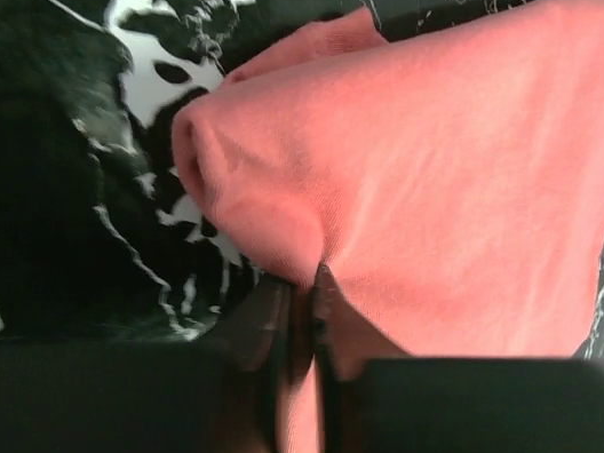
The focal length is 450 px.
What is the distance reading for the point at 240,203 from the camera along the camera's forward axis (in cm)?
11.5

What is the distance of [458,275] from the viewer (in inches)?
7.25

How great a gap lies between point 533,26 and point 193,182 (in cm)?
13.7

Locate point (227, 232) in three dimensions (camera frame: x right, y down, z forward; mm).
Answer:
(-20, 2, 117)

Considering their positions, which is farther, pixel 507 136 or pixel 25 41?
pixel 507 136

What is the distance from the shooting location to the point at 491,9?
181mm

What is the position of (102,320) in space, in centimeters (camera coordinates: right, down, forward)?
(-5.3, 2.5, 11.9)

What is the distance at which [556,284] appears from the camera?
24.1cm

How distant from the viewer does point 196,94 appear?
0.382ft

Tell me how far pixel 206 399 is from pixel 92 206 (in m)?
0.080

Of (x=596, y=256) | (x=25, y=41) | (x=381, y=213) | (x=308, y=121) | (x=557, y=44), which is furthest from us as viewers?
(x=596, y=256)

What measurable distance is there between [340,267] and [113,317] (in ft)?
0.226

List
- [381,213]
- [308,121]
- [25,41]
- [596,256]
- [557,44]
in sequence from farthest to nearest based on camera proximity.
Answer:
[596,256] > [557,44] > [381,213] > [308,121] > [25,41]

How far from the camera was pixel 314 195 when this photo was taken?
12.8cm

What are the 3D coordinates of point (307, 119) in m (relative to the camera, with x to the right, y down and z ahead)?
(0.001, -0.028, 0.118)

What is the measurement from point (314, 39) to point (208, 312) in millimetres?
89

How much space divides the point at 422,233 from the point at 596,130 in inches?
4.77

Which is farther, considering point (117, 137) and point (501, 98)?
point (501, 98)

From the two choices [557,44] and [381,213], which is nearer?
[381,213]

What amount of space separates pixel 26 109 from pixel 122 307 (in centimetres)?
5.5

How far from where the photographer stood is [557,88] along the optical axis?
7.16 inches

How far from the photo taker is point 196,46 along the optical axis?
11.2 cm

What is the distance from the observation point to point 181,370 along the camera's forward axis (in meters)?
0.039
